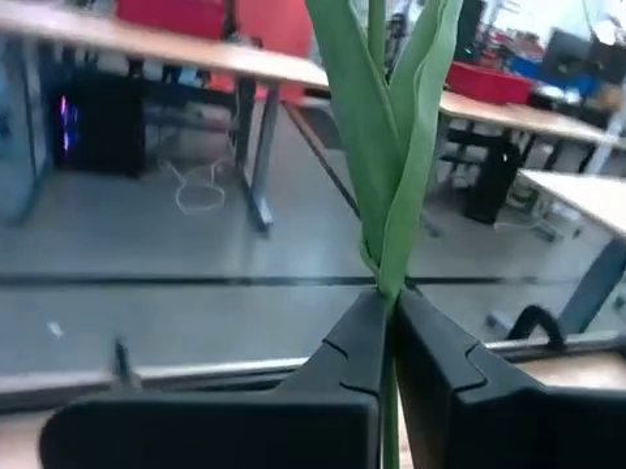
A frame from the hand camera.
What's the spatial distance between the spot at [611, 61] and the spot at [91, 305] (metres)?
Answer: 4.4 m
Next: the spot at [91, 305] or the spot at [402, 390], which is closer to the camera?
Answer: The spot at [402, 390]
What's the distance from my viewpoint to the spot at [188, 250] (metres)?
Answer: 2.3 m
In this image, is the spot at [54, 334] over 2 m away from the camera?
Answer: No
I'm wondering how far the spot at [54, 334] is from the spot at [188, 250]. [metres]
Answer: 0.8 m
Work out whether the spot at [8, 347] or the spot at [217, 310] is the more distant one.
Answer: The spot at [217, 310]
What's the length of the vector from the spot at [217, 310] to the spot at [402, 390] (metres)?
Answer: 1.9 m
